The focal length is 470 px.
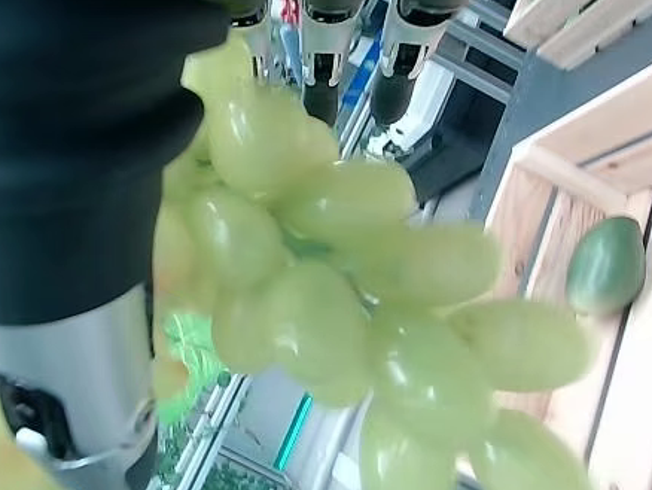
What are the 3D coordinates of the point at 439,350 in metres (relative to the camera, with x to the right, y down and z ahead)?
(0.022, 0.021, 0.096)

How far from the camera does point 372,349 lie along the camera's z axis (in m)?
0.099

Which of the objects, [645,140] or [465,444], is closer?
[465,444]

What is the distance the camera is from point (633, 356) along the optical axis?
1.481 feet

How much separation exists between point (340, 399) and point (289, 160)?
0.052 meters

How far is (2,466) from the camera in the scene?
96mm

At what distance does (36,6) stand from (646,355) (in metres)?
0.508

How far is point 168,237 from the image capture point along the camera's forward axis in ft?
0.334

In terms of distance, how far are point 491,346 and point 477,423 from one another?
0.65 inches

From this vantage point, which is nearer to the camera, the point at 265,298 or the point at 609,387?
the point at 265,298

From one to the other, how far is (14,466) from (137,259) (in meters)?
0.072

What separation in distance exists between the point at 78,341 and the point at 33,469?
60 mm

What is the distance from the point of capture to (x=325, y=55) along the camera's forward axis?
0.562ft

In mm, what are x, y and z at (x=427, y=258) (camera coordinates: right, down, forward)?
(20, 3, 99)

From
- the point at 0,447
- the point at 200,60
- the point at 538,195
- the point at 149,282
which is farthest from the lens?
the point at 538,195

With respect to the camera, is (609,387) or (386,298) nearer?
(386,298)

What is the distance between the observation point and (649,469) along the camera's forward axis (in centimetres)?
39.0

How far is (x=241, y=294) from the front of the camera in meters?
0.101

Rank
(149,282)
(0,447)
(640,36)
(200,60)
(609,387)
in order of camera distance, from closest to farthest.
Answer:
(149,282), (0,447), (200,60), (609,387), (640,36)

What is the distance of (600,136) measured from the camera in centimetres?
50.8

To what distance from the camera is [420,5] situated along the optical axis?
0.432 feet

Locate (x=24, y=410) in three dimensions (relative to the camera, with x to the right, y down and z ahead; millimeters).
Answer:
(-45, 25, 66)
